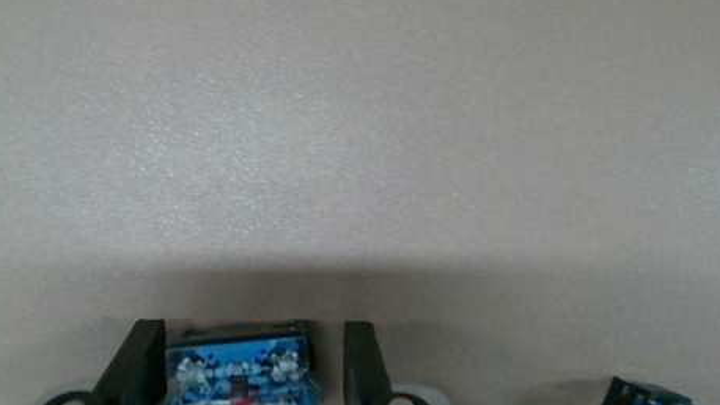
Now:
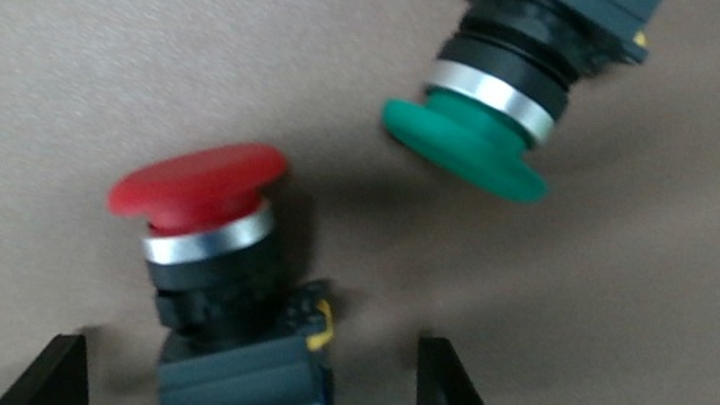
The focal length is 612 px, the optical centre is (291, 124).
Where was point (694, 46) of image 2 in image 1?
out of view
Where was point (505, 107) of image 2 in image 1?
out of view
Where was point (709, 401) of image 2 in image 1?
out of view
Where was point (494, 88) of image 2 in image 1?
out of view
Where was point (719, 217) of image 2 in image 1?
out of view
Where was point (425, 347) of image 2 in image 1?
on the gripper
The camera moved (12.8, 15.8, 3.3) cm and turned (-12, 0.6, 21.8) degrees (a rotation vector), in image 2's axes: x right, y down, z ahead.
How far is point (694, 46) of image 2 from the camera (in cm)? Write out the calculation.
Match in image 1: out of view, so can't triangulate
Estimated depth ≈ 15.2 cm
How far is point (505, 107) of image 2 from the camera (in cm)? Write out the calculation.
Match in image 1: out of view, so can't triangulate
Estimated depth ≈ 12.4 cm
